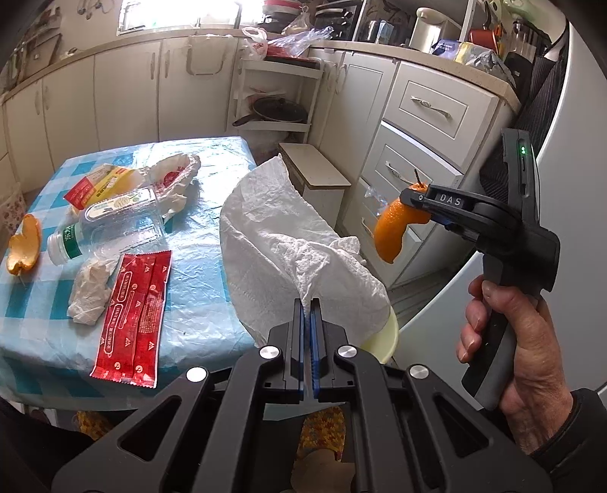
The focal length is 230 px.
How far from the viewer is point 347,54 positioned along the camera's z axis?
0.681m

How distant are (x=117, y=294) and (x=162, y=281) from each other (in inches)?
2.16

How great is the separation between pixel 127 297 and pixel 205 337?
0.097 metres

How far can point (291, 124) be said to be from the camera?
3.219 feet

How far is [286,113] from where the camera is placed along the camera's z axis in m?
0.985

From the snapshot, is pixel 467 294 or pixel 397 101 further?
pixel 397 101

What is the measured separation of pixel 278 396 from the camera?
2.54 inches

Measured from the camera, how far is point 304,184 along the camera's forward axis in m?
0.793

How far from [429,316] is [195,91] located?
49.89 inches

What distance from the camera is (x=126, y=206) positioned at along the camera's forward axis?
19.8cm

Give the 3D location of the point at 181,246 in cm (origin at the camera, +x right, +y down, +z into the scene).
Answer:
(-14.2, 0.0, 25.0)

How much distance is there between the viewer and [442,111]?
16.71 inches

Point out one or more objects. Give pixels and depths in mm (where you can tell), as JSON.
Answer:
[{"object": "red sachet", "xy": [133, 319], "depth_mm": 167}, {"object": "counter", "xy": [197, 303], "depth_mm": 202}, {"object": "clear bottle", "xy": [110, 224]}, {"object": "white paper towel", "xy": [296, 262], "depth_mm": 129}, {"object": "crumpled tissue", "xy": [89, 294]}]

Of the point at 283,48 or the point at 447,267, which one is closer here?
the point at 283,48

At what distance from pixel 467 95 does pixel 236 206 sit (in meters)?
0.572

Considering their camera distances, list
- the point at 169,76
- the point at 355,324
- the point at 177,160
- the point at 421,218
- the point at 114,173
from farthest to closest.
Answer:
the point at 169,76
the point at 177,160
the point at 114,173
the point at 421,218
the point at 355,324

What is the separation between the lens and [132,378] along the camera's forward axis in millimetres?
126

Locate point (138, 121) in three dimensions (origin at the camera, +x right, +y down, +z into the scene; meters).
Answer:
(-0.816, -0.627, 0.827)
